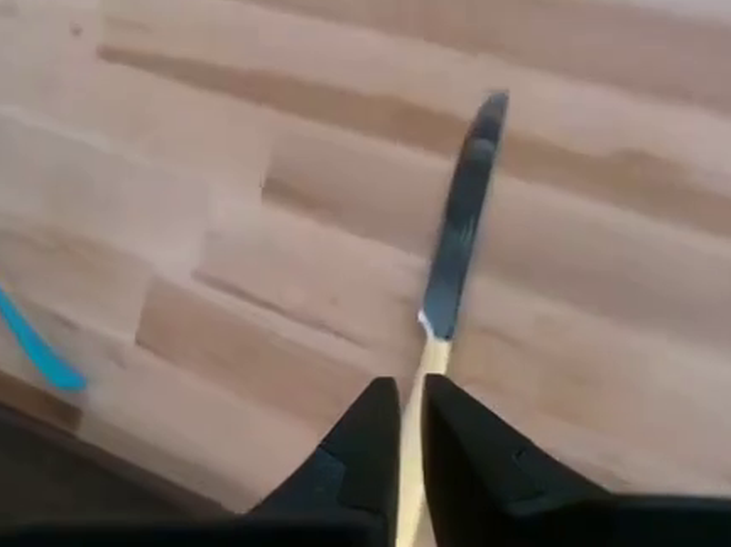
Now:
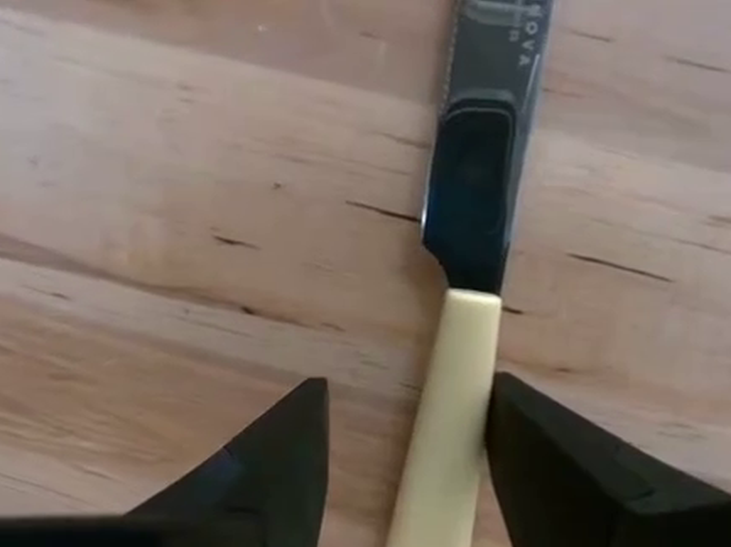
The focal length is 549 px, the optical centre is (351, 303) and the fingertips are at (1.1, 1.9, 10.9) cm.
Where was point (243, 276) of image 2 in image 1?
[337, 318]
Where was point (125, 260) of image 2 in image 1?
[289, 306]
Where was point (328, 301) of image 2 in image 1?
[371, 333]
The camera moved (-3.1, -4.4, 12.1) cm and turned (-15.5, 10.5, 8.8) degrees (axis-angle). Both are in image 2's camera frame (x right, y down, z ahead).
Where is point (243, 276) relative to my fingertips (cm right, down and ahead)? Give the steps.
Match in image 1: (337, 318)
Lens distortion: small
Without the rotation = (337, 318) rotated by (15.5, -10.5, -8.8) degrees = (223, 176)
Shift in y = 176 − 276 = -100 px
Pixels from centre = 176 − 303 = -127 px
Depth = (focal length × move down − pixels from centre × move ahead) / shift = (549 × (-4.4) − (-127) × 12.1) / (-100) = (-2415.6 − (-1536.7)) / (-100) = -878.9 / (-100) = 8.8 cm
Right of the camera = (x − centre x) × depth / focal length = (243 − 351) × 8.8 / 549 = -1.7 cm
Down from the camera = (y − centre y) × depth / focal length = (276 − 303) × 8.8 / 549 = -0.4 cm
Offset = (right, down, depth) − fingertips = (-1.7, -0.4, 8.8) − (1.1, 1.9, 10.9) = (-2.8, -2.3, -2.1) cm
Would closing now pinch that exact spot? no
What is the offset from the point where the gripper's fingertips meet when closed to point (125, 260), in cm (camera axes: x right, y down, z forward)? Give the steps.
Match in image 1: (289, 306)
Lens distortion: small
Without the rotation = (289, 306) rotated by (15.5, -10.5, -8.8) degrees = (169, 170)
Shift in y = 170 − 260 = -90 px
Pixels from centre = 170 − 303 = -133 px
Depth = (focal length × move down − pixels from centre × move ahead) / shift = (549 × (-4.4) − (-133) × 12.1) / (-90) = (-2415.6 − (-1609.3)) / (-90) = -806.3 / (-90) = 9.0 cm
Right of the camera = (x − centre x) × depth / focal length = (125 − 351) × 9.0 / 549 = -3.7 cm
Down from the camera = (y − centre y) × depth / focal length = (260 − 303) × 9.0 / 549 = -0.7 cm
Offset = (right, down, depth) − fingertips = (-3.7, -0.7, 9.0) − (1.1, 1.9, 10.9) = (-4.8, -2.6, -1.9) cm
Would closing now pinch that exact spot? no
